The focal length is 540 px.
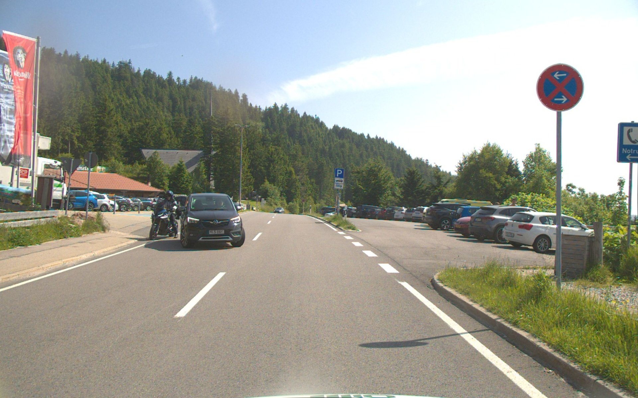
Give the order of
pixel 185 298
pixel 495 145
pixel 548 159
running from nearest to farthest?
pixel 185 298, pixel 548 159, pixel 495 145

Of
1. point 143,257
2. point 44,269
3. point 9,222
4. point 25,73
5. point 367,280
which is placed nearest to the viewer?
point 367,280

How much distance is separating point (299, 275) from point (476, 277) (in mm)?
3660

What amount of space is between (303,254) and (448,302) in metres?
6.95

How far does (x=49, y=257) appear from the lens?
12800 mm

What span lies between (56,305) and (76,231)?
11469mm

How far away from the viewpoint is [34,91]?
1743 cm

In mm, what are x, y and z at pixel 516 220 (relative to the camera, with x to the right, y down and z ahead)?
(7180, 882, 20003)

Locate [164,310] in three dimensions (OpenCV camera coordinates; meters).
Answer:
(-2.16, 1.48, 7.25)

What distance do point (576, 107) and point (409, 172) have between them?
236 ft

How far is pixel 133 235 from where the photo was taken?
69.8ft

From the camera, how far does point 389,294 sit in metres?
8.60

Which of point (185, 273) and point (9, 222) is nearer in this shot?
point (185, 273)

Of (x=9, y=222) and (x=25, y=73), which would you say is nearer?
(x=9, y=222)

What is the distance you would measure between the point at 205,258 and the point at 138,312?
21.3ft

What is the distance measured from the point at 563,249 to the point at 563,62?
19.4 feet

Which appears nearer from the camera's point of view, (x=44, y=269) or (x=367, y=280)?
(x=367, y=280)

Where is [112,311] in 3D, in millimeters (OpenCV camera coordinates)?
(-2869, 1496, 7282)

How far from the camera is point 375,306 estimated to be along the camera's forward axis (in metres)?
7.58

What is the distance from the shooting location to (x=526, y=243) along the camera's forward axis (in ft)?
65.8

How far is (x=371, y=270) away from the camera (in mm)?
11405

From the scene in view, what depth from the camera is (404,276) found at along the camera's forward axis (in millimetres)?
10490

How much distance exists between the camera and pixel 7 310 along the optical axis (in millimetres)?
7356
